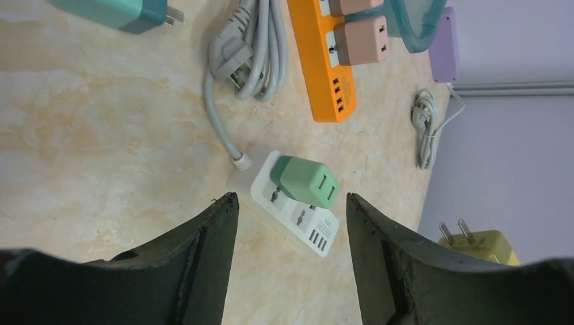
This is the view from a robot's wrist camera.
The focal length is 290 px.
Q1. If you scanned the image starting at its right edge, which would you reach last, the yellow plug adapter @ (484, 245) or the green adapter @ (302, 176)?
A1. The green adapter

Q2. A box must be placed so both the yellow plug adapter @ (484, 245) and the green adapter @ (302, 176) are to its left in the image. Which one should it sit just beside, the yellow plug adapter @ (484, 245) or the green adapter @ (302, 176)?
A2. The yellow plug adapter

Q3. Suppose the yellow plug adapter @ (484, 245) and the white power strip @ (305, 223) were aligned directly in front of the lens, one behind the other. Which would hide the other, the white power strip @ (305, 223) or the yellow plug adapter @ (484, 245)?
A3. The yellow plug adapter

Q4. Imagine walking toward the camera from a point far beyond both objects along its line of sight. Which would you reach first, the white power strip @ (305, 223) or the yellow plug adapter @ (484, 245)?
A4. The white power strip

